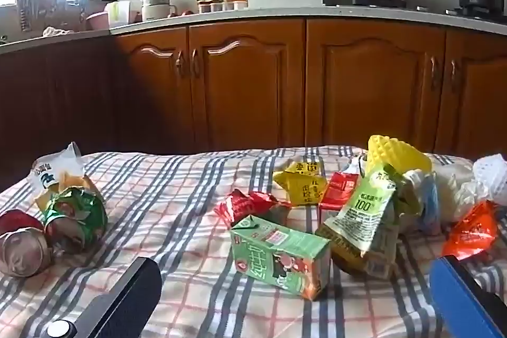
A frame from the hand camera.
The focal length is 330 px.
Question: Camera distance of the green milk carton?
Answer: 25.8 cm.

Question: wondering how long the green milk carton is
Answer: 8.9 cm.

